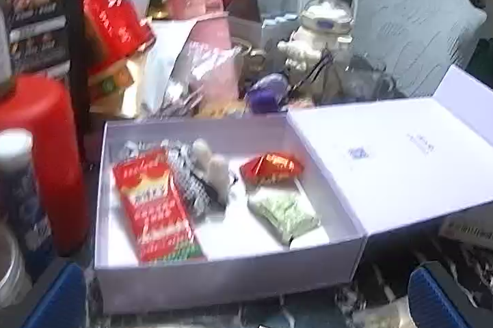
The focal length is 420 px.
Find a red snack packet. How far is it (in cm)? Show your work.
Location: (163, 231)
Opposite edges: (128, 221), (181, 202)
Span in pixels = √((181 - 128)² + (221 - 202)²) = 56 px
Real span ≈ 5.3 cm
Distance = focal length · real span / span in pixels = 420 · 5.3 / 56 = 39.8 cm
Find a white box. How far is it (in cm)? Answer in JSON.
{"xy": [383, 164], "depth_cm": 41.6}
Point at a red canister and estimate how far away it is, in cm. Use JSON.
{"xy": [37, 105], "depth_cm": 30.5}
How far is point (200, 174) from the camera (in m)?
0.427
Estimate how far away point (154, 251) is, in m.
0.360
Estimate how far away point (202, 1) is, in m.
0.548
